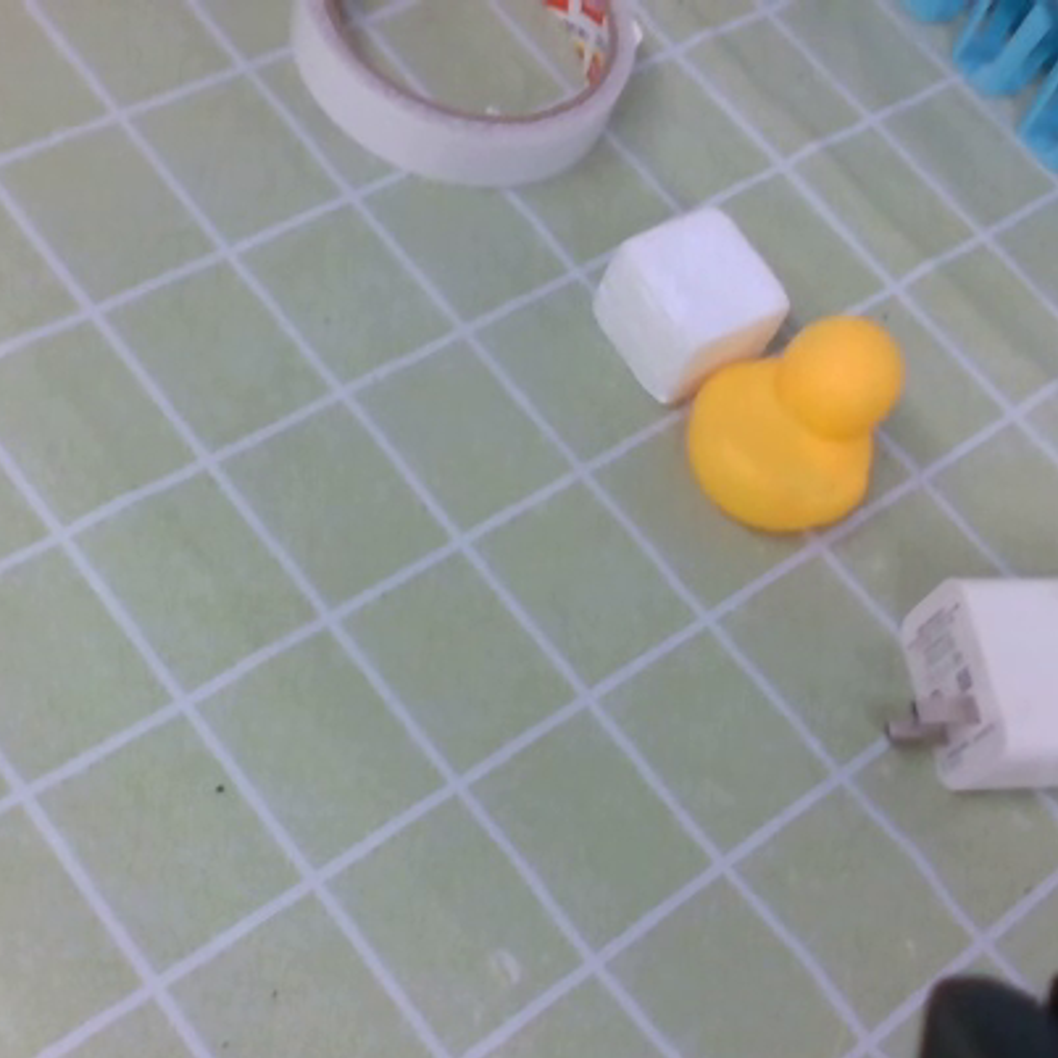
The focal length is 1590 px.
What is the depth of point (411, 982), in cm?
33.8
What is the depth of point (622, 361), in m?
0.43
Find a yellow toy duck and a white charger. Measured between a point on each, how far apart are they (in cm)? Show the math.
Yellow toy duck: at (782, 427), depth ≈ 39.7 cm
White charger: at (1046, 682), depth ≈ 37.4 cm
Difference in the image plane ≈ 8.4 cm
Depth difference = 39.7 - 37.4 = 2.3 cm
Straight-line distance = √(difference in the image plane² + depth difference²) = √(8.4² + 2.3²) = 8.7 cm
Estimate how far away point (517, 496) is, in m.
0.40
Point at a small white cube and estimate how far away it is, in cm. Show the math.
Pixel: (688, 303)
Opposite edges: (620, 350), (757, 252)
Apparent size = √((757 - 620)² + (350 - 252)²) = 168 px
True size ≈ 4.3 cm
Distance = focal length × true size / apparent size = 1590 × 4.3 / 168 = 40.7 cm
